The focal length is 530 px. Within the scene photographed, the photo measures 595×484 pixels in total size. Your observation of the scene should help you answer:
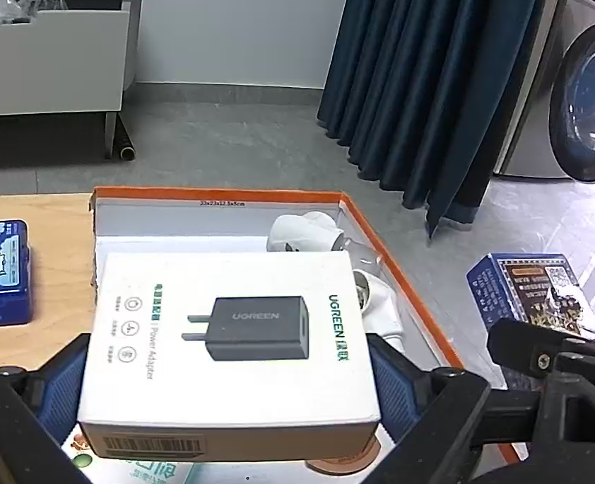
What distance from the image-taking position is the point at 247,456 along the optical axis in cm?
12.6

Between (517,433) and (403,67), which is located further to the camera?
(403,67)

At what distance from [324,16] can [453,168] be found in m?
0.767

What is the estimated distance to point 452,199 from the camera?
1198 mm

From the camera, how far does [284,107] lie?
180.1 centimetres

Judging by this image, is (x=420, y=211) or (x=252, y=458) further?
(x=420, y=211)

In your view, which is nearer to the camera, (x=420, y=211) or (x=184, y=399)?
(x=184, y=399)

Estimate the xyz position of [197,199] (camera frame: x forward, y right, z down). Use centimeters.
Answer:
(43.6, -8.4, -3.6)

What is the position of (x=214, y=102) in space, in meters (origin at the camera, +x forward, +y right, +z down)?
(1.705, -0.273, -0.465)

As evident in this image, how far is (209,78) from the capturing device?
64.91 inches

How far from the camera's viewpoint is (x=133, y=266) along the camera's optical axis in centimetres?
14.4

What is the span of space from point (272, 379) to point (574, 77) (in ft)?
5.529

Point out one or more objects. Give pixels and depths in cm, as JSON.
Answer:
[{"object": "black plug", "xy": [229, 342], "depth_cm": 12.7}]

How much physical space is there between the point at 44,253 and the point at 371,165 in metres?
1.180

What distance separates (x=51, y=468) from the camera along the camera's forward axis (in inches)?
2.51

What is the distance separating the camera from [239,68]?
1665 millimetres

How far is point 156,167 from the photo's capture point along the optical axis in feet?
4.240

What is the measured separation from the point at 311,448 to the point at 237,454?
0.019 metres
